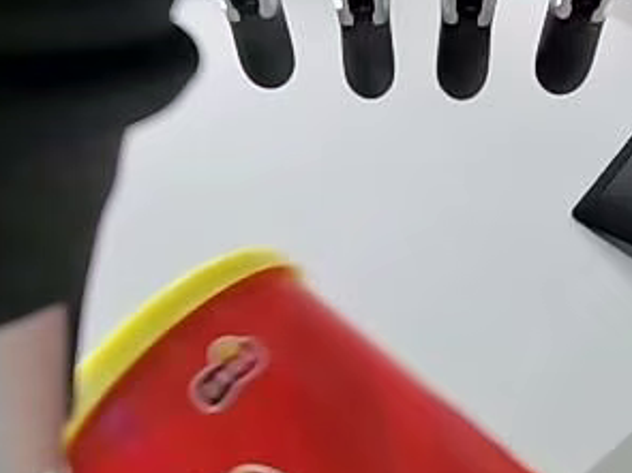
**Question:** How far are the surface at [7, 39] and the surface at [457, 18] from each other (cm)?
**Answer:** approximately 13.0 centimetres

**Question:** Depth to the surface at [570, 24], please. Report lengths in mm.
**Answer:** approximately 146 millimetres

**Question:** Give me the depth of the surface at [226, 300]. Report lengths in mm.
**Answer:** approximately 142 millimetres

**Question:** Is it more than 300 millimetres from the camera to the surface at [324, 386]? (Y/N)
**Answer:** N

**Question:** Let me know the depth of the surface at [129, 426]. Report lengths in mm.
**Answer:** approximately 136 millimetres

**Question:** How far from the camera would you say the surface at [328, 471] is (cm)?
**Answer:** approximately 12.7 centimetres

